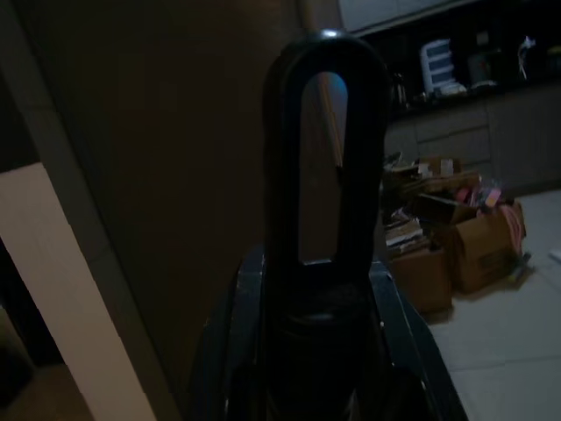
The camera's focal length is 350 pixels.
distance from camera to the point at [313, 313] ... 7 cm
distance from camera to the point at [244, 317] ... 7 cm
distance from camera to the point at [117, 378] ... 71 cm
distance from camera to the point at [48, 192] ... 60 cm
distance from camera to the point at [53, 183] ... 60 cm
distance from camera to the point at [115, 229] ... 71 cm
